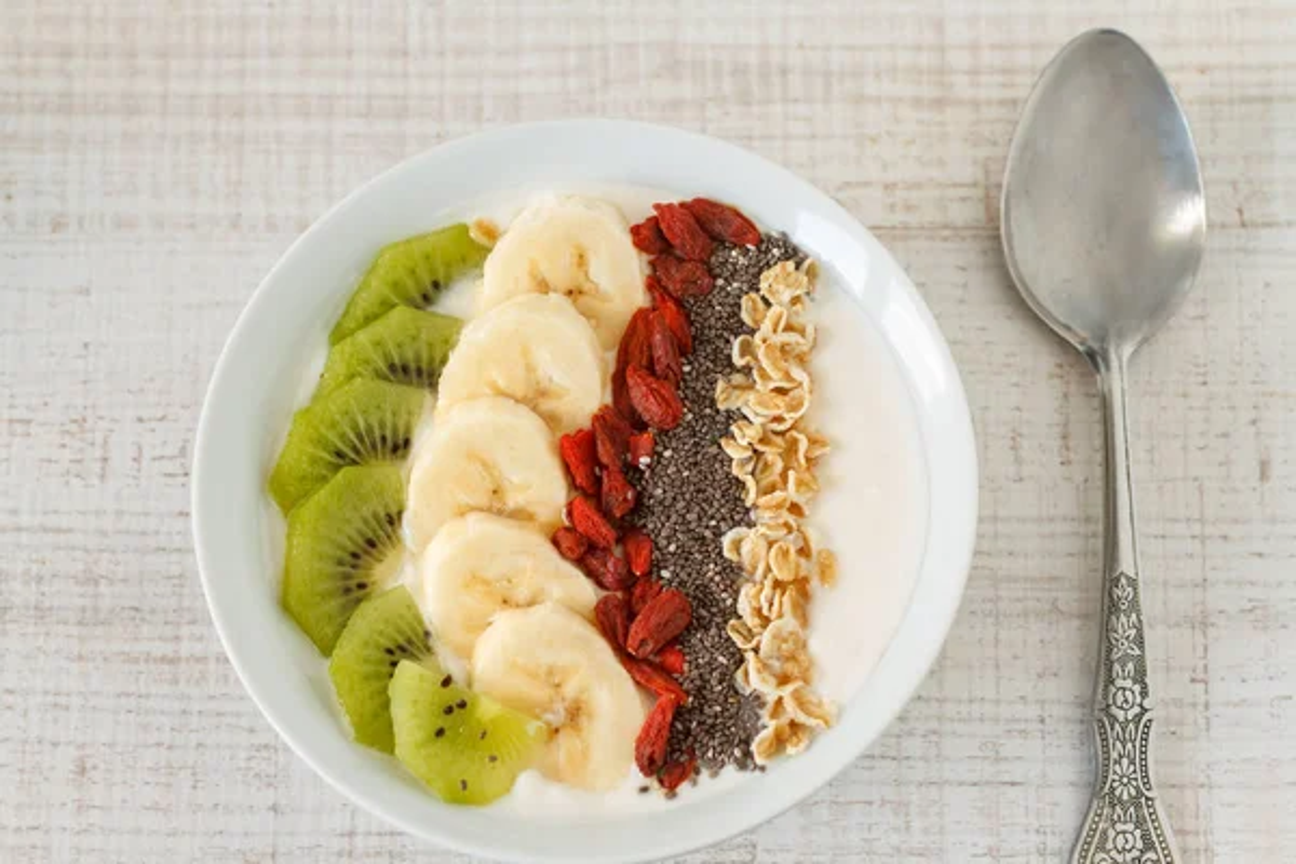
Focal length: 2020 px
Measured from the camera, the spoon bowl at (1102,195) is 46cm away.
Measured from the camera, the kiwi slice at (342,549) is 42cm away.
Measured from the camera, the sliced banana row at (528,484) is 42cm away.
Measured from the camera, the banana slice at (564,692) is 41cm away.
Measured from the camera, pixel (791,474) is 42cm away.
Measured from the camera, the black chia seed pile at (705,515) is 42cm away.
